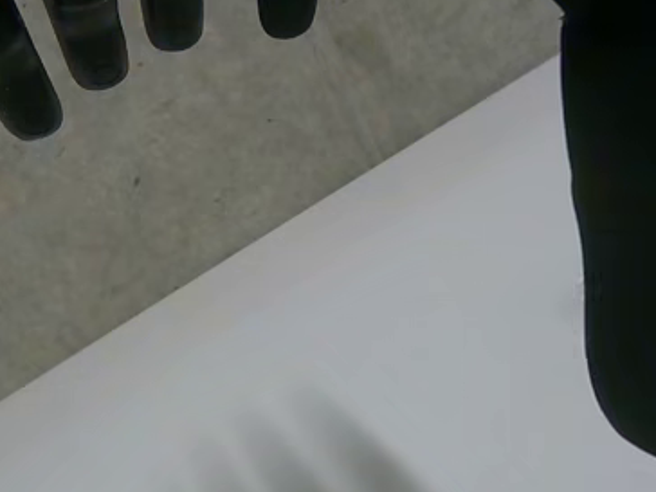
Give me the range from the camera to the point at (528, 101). 655mm
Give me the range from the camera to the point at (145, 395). 468mm
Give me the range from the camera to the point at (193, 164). 628mm
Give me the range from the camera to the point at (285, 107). 651mm
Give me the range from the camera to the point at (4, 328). 588mm
